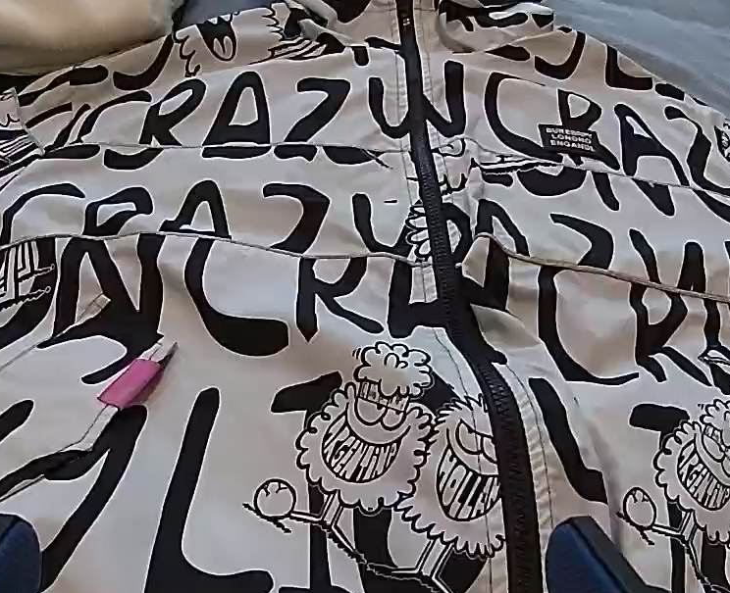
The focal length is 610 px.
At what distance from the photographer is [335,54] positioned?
0.435 meters

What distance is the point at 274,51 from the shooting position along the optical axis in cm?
44.4

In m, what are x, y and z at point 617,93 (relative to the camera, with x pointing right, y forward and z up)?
(0.207, 0.446, 0.166)

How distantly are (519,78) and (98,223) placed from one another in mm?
308

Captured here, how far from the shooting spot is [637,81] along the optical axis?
1.493 feet

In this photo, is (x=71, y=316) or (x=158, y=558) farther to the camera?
(x=71, y=316)

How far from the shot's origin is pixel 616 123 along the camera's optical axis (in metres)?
0.407

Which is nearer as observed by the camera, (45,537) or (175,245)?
(45,537)

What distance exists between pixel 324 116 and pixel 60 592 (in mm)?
322

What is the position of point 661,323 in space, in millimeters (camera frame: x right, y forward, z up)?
(150, 282, -11)

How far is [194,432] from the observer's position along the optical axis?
230 mm

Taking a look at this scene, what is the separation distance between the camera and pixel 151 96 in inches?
16.06

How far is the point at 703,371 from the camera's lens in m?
0.256

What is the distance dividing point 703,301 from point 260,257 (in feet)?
0.776

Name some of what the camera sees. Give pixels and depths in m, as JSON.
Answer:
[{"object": "pink tag", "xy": [133, 383], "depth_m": 0.238}, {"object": "white hooded jacket", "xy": [290, 313], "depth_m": 0.257}]

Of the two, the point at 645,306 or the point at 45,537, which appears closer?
the point at 45,537

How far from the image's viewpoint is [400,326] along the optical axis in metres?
0.270

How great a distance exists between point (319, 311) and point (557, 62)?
332 millimetres
